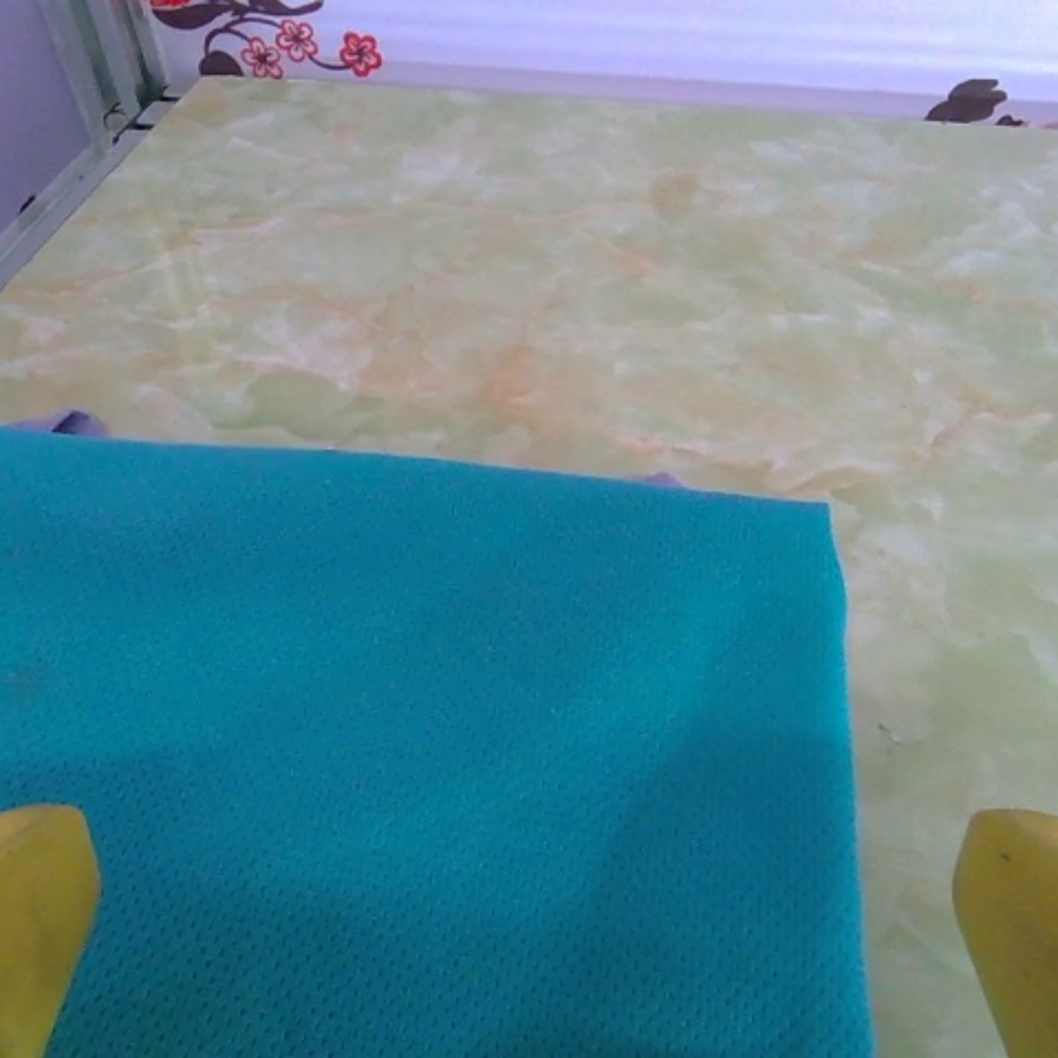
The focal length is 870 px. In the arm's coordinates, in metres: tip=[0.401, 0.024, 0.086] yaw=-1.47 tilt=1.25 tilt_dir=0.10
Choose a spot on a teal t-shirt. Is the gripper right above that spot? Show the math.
Teal t-shirt: pixel (338, 750)
Where the gripper would land: (522, 879)
Gap right in the picture ≈ -0.026 m
Gap up in the picture ≈ 0.018 m
Picture right, in the arm's axes = (cos(yaw), sin(yaw)) = (cos(-1.47), sin(-1.47)) = (0.101, -0.995)
Picture up, in the arm's axes = (-sin(yaw), cos(yaw)) = (0.995, 0.101)
Move = gap right * picture right + gap up * picture up = -0.026 * (0.101, -0.995) + 0.018 * (0.995, 0.101) = (0.015, 0.028) m
New position = tip + move = (0.401, 0.024) + (0.015, 0.028) = (0.416, 0.052) m
Distance to move = sqrt(0.015^2 + 0.028^2) = 0.032 m
Lined up (within 0.02 m)? 0.032 >= 0.02, so no
